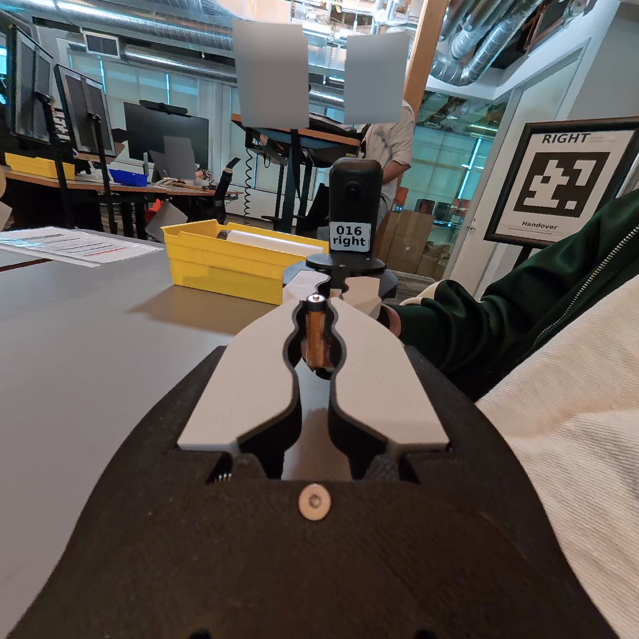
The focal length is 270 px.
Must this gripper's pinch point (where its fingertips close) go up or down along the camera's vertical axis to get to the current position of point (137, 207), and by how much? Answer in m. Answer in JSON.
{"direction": "up", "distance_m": 1.207}

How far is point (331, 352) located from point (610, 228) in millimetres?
366

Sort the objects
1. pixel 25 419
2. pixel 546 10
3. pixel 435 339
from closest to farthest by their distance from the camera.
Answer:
pixel 25 419
pixel 435 339
pixel 546 10

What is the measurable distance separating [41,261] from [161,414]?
25.12 inches

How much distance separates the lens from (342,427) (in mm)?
70

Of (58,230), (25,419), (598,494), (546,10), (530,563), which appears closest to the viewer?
(530,563)

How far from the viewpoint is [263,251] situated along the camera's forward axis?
0.45 meters

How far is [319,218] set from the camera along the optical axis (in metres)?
2.17

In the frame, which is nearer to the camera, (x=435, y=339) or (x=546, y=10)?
(x=435, y=339)

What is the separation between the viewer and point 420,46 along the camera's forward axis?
224.7 centimetres

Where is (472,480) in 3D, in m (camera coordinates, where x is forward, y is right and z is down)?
(0.057, 0.032, 0.034)

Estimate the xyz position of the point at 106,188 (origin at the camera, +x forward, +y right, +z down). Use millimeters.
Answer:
(1412, -1123, -690)

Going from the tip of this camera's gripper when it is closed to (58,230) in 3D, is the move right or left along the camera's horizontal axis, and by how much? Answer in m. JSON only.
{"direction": "left", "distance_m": 0.655}

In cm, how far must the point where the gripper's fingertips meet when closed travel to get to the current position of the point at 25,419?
25.2

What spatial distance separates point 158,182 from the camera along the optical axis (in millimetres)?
3439

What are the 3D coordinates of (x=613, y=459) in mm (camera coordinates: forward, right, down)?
(184, 202, 96)

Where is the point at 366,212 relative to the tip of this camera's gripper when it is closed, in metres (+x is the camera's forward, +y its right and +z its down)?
(0.095, 0.043, -0.085)

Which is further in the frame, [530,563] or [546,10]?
[546,10]

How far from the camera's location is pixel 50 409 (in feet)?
0.72

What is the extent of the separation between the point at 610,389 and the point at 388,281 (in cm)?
18.9

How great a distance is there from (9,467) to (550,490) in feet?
1.23

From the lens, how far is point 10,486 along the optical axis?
0.547 ft

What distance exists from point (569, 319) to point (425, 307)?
14.5 cm

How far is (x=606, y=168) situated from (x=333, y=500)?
1017 millimetres

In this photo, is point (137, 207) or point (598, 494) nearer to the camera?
point (598, 494)

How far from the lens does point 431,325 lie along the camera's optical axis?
13.76 inches

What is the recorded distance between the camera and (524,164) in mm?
754
